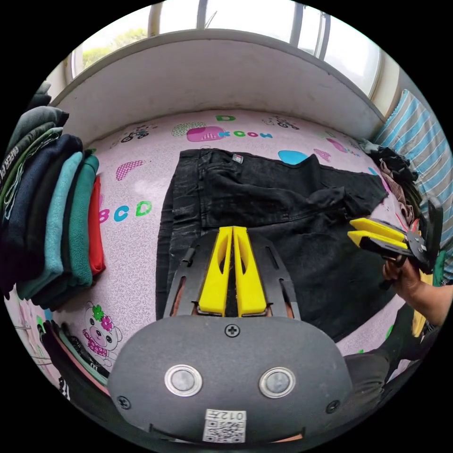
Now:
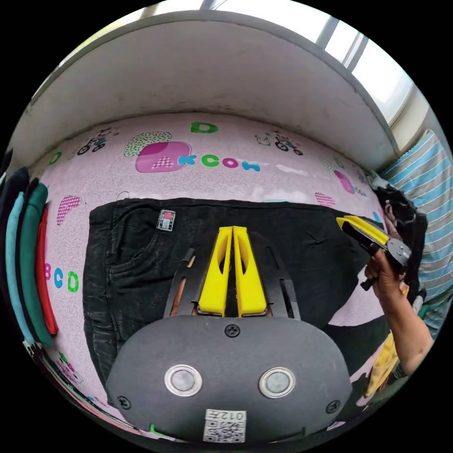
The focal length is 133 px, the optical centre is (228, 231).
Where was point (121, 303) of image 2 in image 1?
[205, 195]
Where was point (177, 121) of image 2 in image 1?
[204, 116]
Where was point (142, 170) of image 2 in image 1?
[194, 141]
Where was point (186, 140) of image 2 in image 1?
[216, 125]
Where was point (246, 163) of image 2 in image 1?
[262, 133]
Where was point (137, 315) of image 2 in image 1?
[218, 200]
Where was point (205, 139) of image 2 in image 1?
[228, 124]
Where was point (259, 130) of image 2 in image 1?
[264, 116]
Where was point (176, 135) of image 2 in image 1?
[208, 123]
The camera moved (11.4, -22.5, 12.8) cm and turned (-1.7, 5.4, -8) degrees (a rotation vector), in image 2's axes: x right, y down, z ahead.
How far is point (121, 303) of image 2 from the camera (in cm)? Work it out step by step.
Same point in image 1: (205, 195)
Lens distortion: too large to triangulate
Depth ~ 16.5 cm
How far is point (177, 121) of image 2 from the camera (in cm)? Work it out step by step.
Same point in image 1: (204, 116)
Lens distortion: too large to triangulate
Depth ~ 42.7 cm
